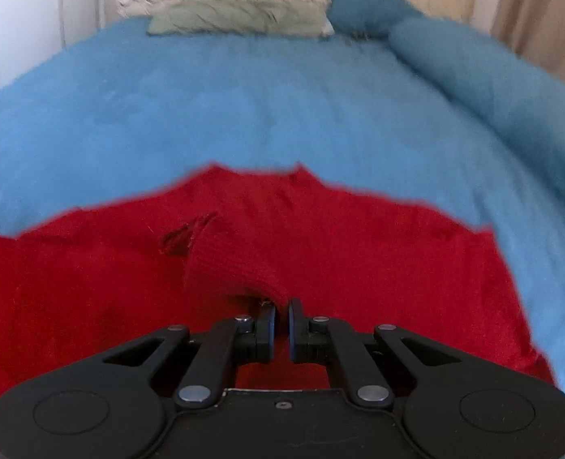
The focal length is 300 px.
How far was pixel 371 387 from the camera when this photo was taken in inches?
2.39

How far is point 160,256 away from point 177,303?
43mm

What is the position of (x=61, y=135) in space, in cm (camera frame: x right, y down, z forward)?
(-31.9, -14.0, 33.3)

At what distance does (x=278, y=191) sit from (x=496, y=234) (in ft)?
0.826

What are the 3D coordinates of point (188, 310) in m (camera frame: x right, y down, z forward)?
(-0.058, 0.050, 0.176)

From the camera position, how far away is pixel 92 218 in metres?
0.222

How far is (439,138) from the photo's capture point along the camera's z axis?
1.396ft

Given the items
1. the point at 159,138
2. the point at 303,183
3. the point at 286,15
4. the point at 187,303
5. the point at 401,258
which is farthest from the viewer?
the point at 286,15

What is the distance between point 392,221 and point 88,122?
0.430 metres

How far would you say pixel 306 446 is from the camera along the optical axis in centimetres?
4.5

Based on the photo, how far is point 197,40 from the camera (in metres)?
0.750

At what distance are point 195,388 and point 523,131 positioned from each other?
61.7 cm

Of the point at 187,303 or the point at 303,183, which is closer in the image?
the point at 187,303

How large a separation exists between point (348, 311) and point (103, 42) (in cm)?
106.8

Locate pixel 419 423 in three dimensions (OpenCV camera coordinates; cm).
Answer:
(2.8, 3.9, 4.7)

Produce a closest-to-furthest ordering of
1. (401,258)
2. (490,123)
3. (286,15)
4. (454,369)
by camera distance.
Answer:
(454,369) → (401,258) → (490,123) → (286,15)

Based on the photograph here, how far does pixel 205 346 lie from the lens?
8.2cm

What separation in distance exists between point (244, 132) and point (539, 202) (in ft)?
1.480

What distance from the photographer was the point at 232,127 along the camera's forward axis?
0.367 m

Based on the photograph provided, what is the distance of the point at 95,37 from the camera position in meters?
0.765

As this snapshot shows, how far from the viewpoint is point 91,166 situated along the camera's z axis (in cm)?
28.9

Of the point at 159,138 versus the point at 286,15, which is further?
the point at 286,15

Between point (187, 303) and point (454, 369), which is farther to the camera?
point (187, 303)
